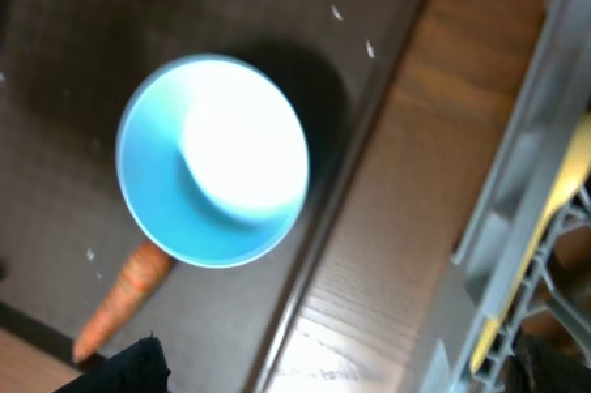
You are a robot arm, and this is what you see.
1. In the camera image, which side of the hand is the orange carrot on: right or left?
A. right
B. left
B
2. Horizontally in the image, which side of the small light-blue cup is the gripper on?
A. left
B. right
B
